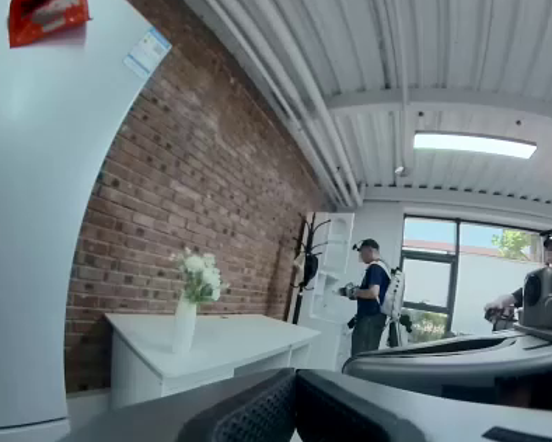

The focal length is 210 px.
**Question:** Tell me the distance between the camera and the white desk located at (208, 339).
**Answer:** approx. 0.80 m

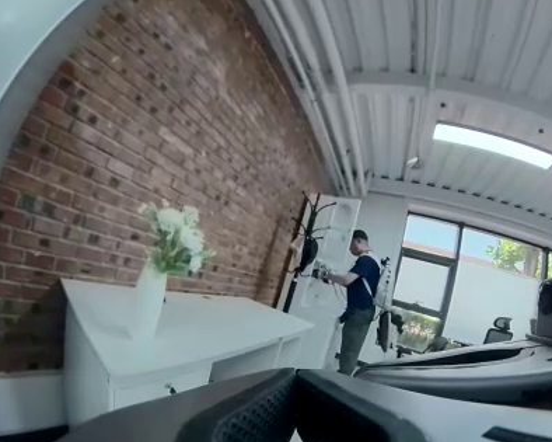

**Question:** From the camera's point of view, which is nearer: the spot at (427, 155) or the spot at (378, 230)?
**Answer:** the spot at (427, 155)

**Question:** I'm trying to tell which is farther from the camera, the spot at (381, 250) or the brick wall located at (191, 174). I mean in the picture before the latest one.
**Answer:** the spot at (381, 250)

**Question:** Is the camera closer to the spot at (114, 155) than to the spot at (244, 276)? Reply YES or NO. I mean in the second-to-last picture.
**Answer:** YES

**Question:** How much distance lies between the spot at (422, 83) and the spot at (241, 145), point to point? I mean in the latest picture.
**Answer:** approx. 1.52 m

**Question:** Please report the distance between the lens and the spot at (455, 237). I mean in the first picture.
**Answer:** approx. 2.75 m

